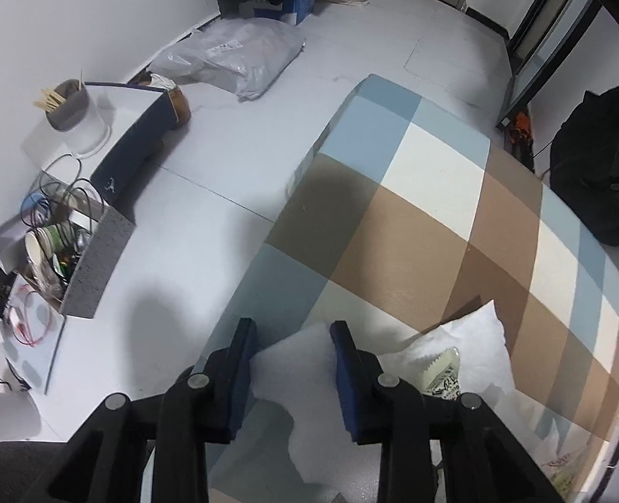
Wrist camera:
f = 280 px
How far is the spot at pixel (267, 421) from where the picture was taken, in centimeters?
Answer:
11.0 cm
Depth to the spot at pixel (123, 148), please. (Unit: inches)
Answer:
15.7 in
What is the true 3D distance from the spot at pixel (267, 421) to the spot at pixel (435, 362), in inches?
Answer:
3.3 in
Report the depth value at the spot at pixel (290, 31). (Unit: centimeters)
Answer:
69.5 cm
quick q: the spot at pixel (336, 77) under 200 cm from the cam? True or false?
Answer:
true
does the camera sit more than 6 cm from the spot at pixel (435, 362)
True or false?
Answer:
true
